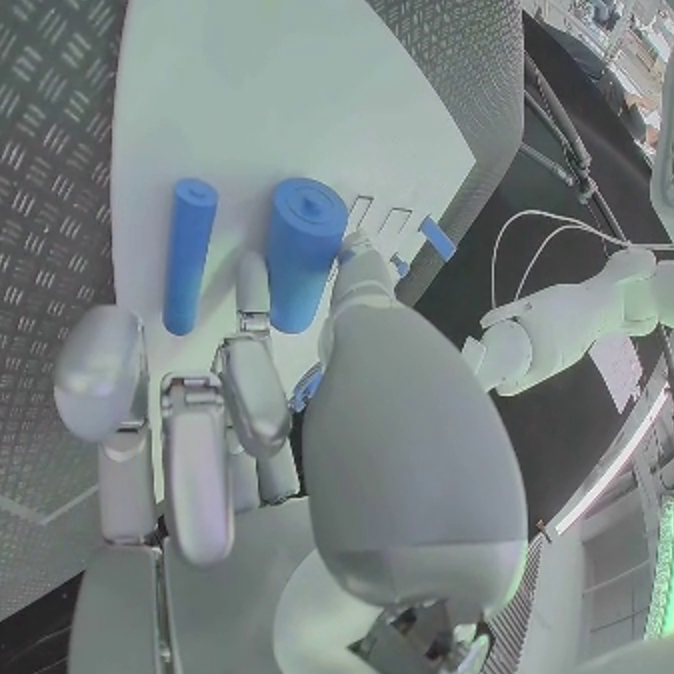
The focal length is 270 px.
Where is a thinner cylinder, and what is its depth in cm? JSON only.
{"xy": [193, 255], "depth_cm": 8.3}
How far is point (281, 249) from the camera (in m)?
0.11
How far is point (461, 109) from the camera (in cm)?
17.2
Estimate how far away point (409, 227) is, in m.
0.25
